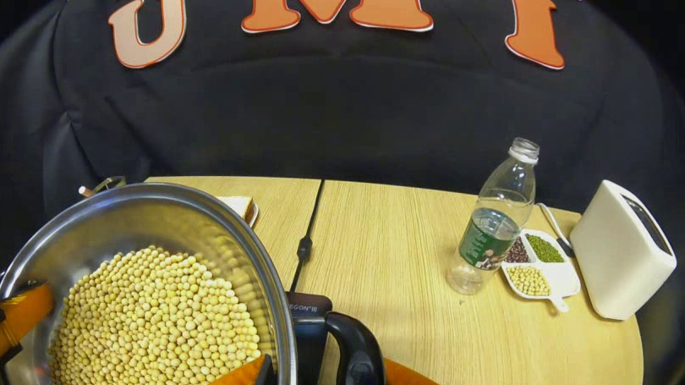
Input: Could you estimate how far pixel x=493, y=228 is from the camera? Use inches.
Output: 10.0 inches from the camera.
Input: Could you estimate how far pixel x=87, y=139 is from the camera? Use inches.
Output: 21.8 inches from the camera.
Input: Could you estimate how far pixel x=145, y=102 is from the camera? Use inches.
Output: 21.9 inches from the camera.
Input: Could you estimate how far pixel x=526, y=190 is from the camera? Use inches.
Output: 8.9 inches from the camera.
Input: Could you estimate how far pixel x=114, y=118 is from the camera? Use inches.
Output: 21.8 inches from the camera.
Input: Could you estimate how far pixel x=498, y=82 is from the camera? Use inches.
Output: 17.3 inches from the camera.
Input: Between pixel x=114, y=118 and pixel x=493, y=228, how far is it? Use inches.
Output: It comes to 33.9 inches.
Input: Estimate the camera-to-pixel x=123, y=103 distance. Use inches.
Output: Roughly 21.3 inches.
